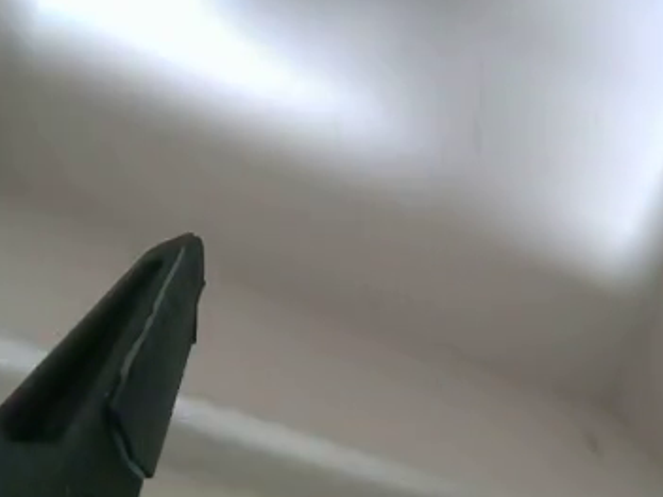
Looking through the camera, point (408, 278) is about 301 mm away.
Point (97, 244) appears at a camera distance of 268 mm.
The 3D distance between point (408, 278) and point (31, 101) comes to 185 mm.
